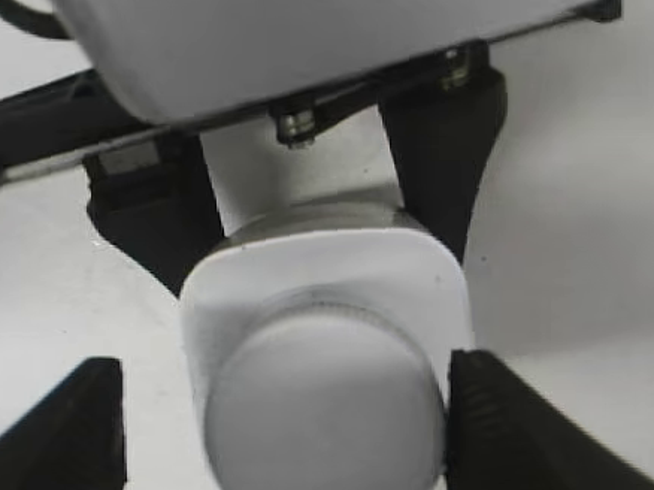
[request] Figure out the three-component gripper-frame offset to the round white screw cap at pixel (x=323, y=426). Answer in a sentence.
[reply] The hand-frame displacement from the fingertips to the round white screw cap at pixel (x=323, y=426) is 0.6 centimetres to the right, 0.1 centimetres down and 0.3 centimetres back.
